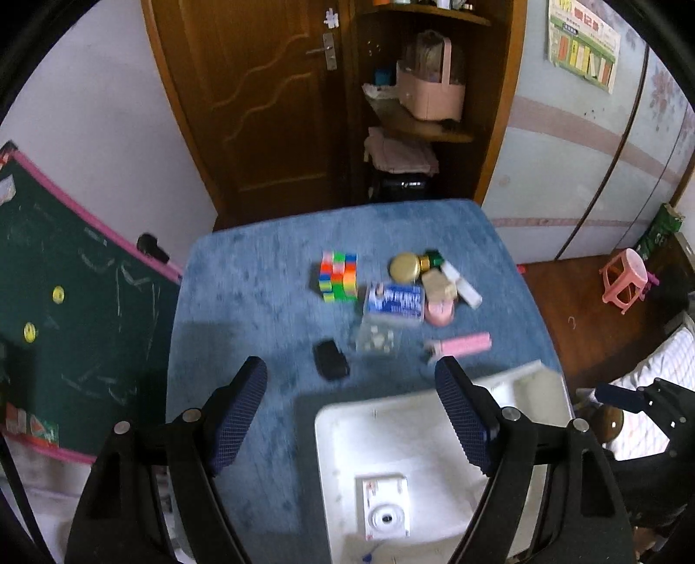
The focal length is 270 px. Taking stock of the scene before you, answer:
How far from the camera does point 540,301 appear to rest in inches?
43.74

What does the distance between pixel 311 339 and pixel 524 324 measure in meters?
0.354

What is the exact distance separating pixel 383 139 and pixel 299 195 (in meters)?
0.636

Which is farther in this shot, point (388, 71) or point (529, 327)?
point (388, 71)

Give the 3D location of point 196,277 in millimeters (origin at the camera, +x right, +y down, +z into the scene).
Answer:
(-302, -25, 471)

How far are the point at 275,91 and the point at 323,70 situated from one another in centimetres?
24.1

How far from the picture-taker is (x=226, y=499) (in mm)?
263

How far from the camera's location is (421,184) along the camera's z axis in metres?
1.027

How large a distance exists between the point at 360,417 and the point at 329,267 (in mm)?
221

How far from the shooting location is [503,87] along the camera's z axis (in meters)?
0.463

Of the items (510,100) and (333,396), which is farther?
(510,100)

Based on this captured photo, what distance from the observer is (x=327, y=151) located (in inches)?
49.57

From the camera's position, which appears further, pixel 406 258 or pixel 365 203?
pixel 365 203

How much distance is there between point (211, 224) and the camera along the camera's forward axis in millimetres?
1387

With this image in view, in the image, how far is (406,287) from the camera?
39.6 centimetres

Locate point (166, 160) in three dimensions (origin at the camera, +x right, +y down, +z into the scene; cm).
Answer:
(-81.8, -58.5, 89.2)

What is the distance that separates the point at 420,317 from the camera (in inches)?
14.61

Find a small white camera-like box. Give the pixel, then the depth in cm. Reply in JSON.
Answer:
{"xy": [385, 508], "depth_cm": 24.1}

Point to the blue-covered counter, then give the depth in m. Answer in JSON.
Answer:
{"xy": [243, 304], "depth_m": 0.433}
